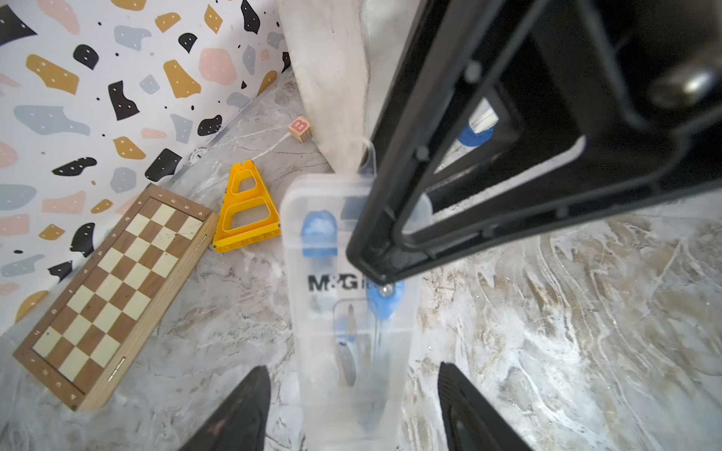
end effector aim correction toward the small wooden letter block @ <299, 129>: 0.09 m to the left and 0.05 m up
fingertips to the wooden chessboard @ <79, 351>: 0.37 m
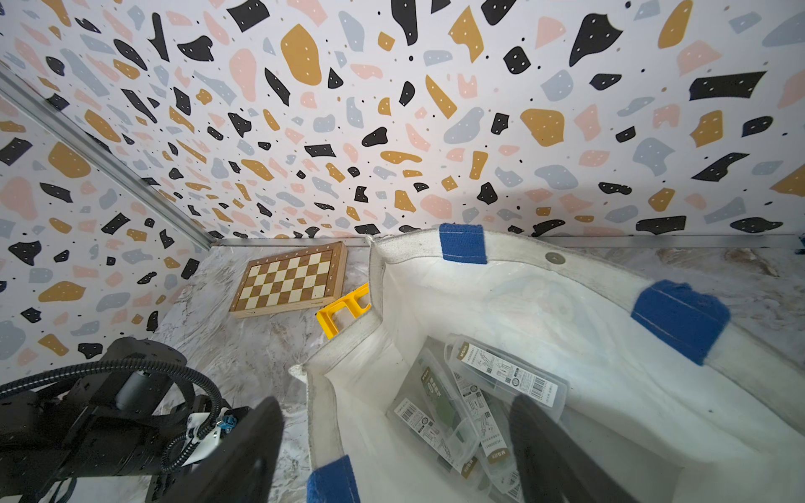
end effector aim correction toward the canvas bag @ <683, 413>: 0.19 m to the right and 0.09 m down
fingertips to the printed barcode label @ <476, 357>: 0.28 m
